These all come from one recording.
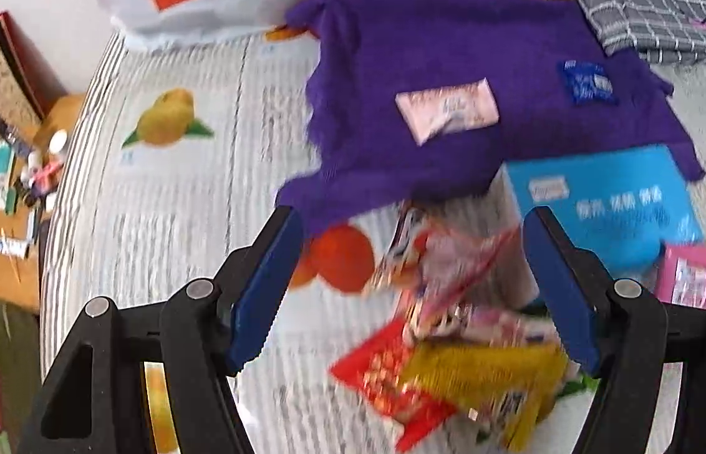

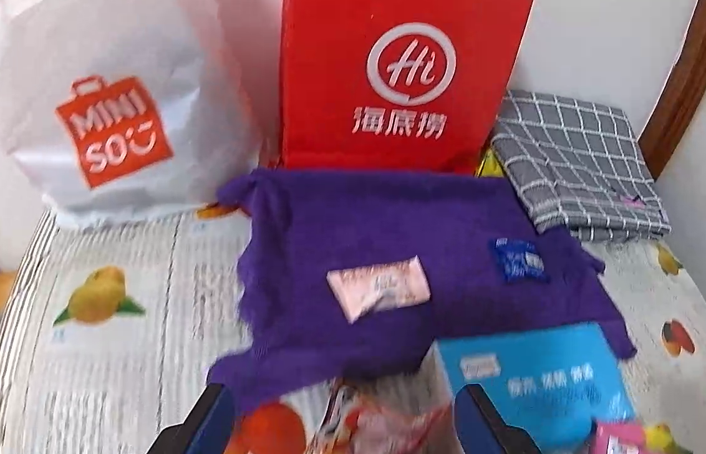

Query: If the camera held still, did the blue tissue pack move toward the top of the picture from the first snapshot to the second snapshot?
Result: no
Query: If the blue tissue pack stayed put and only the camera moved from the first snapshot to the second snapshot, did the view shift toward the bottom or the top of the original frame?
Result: the top
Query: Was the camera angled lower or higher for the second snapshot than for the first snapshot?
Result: higher
